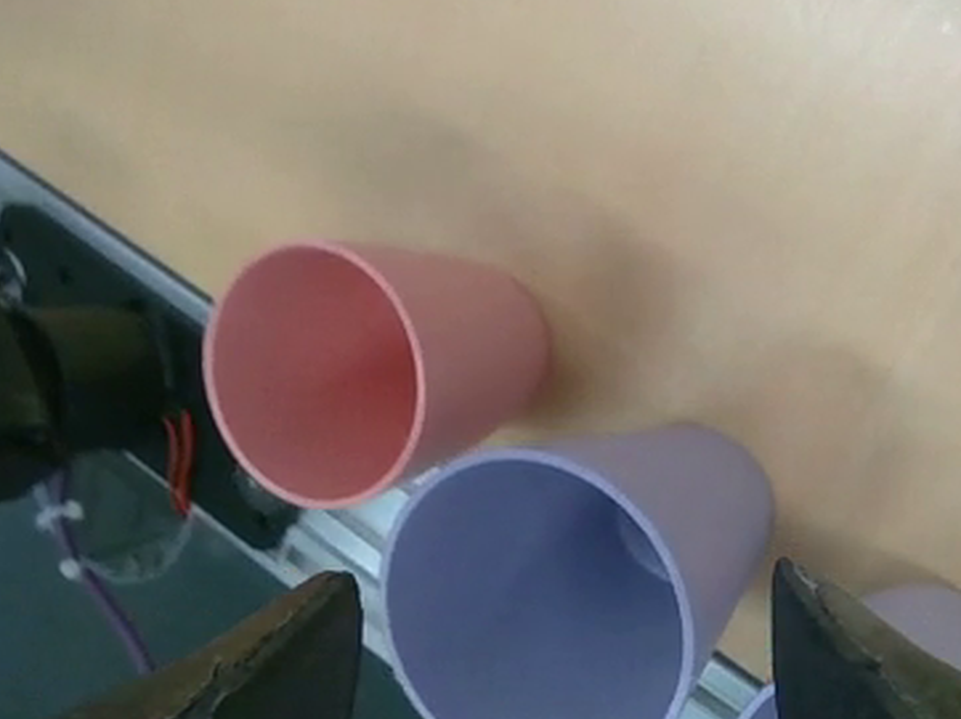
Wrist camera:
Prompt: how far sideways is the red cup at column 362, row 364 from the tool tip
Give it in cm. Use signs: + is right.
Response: -7.6

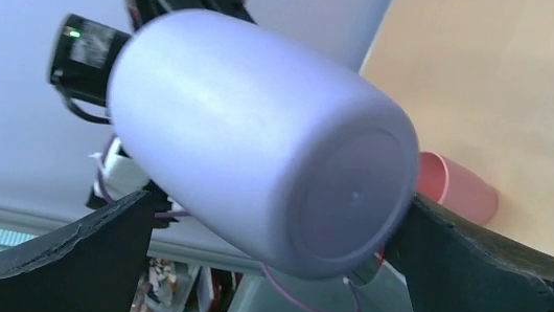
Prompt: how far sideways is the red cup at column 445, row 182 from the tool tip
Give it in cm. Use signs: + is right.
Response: 17.2

